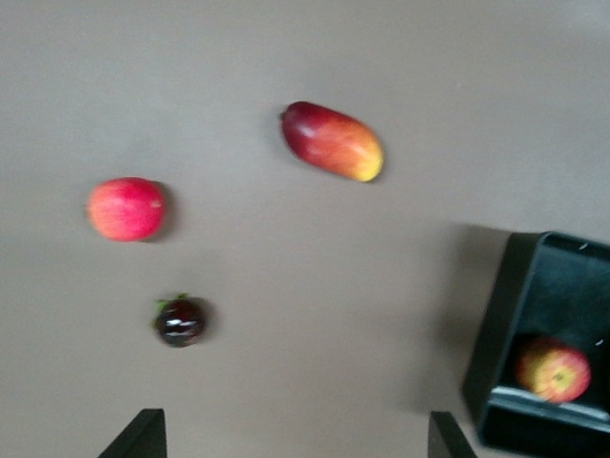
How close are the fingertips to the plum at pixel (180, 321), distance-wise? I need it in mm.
That's about 389 mm.
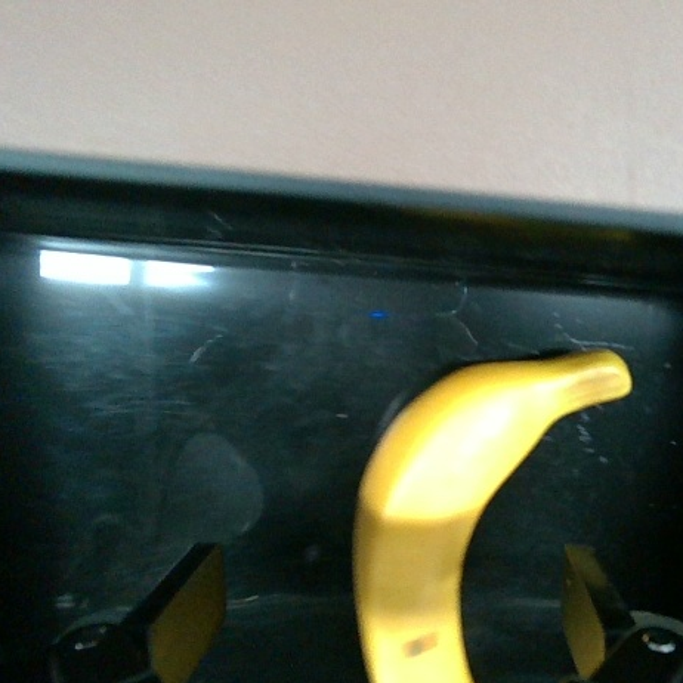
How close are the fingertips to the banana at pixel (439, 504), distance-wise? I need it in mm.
That's about 25 mm.
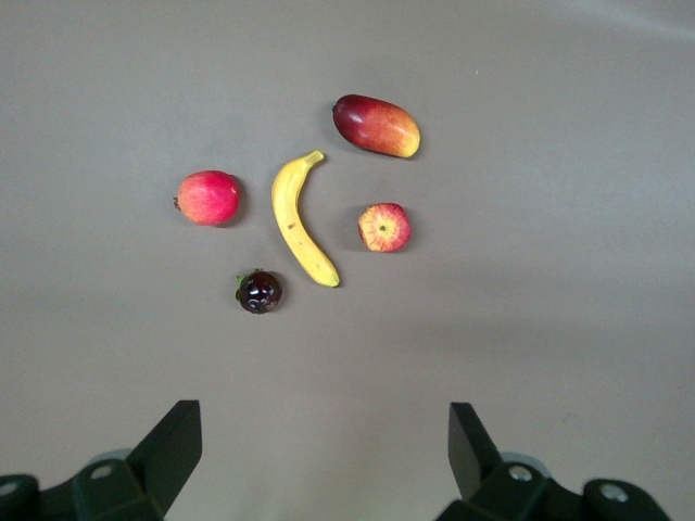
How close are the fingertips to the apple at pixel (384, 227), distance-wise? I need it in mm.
That's about 400 mm.
